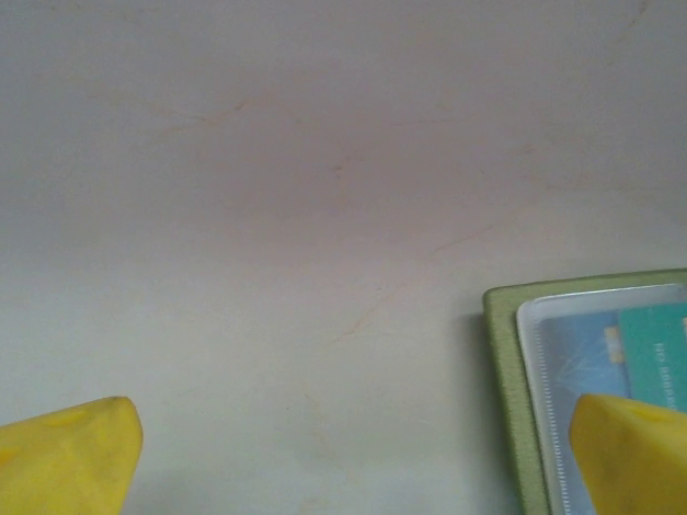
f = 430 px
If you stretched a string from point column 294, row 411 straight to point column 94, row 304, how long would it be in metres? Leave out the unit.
0.074
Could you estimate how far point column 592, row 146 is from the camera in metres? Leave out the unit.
0.162
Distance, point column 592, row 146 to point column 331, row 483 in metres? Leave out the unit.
0.153
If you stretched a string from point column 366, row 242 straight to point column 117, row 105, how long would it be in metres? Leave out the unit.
0.102
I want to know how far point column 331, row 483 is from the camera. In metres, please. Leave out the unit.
0.136
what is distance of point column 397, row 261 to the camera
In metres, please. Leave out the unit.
0.150
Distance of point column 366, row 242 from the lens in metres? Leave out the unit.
0.150
